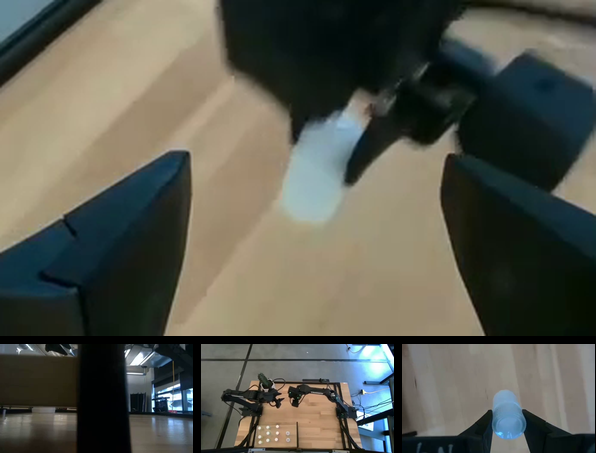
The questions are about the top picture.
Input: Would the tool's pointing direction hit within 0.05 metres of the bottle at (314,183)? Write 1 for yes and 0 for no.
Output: 0
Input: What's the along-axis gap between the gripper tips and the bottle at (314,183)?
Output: 0.168 metres.
